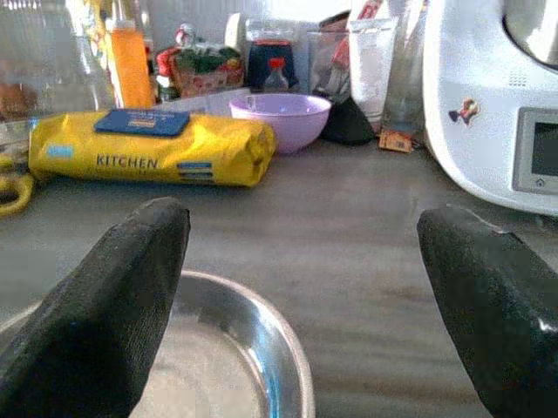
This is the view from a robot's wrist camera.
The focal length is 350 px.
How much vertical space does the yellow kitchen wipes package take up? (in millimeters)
64
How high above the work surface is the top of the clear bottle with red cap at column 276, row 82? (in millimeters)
104
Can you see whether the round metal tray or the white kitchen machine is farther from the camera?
white kitchen machine
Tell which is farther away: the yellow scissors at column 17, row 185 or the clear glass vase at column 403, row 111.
clear glass vase
